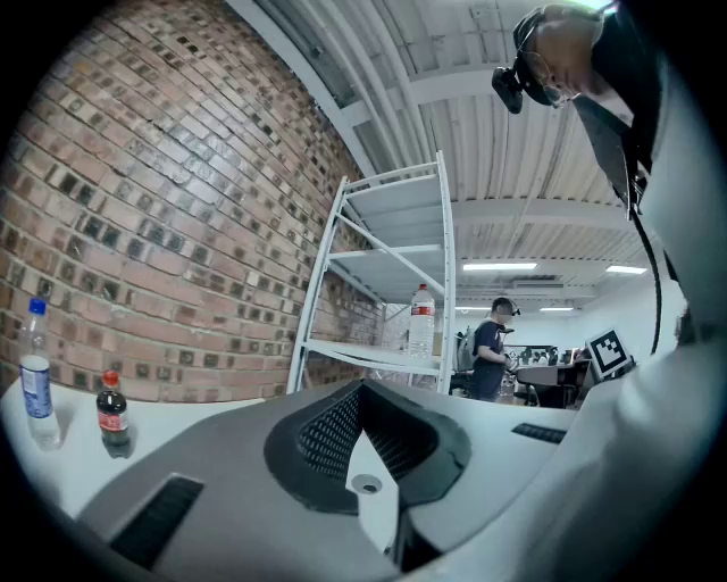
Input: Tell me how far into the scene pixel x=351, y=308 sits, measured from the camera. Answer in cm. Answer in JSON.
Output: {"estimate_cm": 118.2}
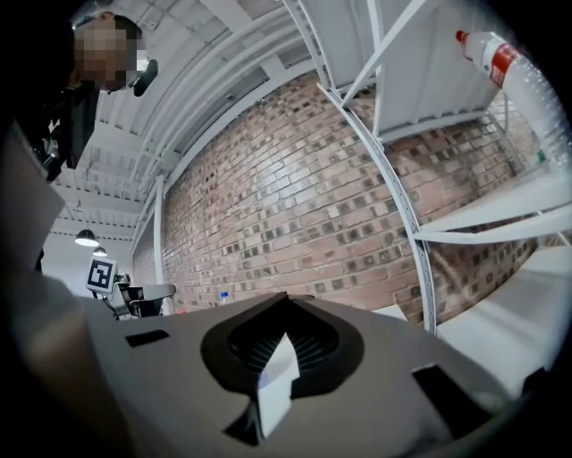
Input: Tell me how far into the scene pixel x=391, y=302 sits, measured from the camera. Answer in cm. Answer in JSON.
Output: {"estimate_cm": 42.3}
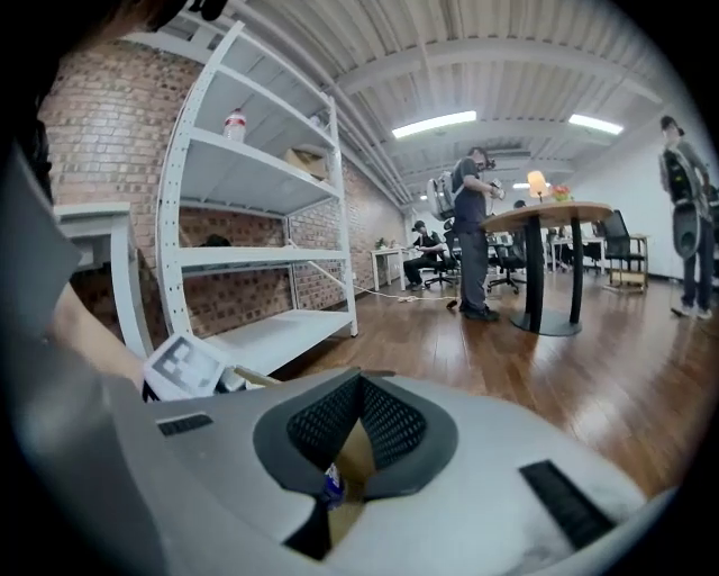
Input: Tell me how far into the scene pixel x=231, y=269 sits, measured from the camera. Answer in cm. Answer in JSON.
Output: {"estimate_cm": 99.8}
